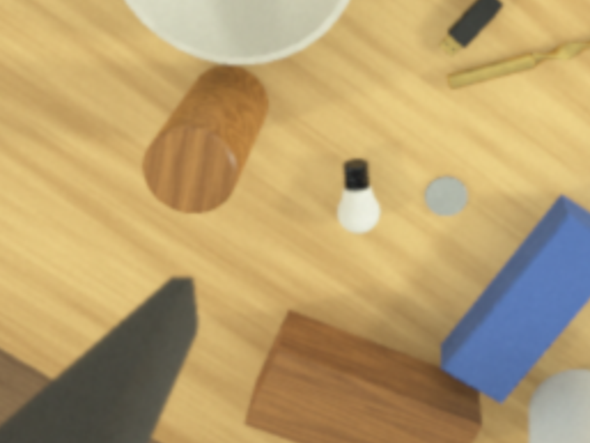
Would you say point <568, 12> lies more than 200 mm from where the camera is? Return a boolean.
true
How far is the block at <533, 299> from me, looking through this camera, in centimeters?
45.2
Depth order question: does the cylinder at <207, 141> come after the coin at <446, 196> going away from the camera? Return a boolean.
false
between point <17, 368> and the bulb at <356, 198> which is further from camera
point <17, 368>
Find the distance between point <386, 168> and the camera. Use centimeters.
45.9
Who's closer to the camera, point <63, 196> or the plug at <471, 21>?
plug at <471, 21>
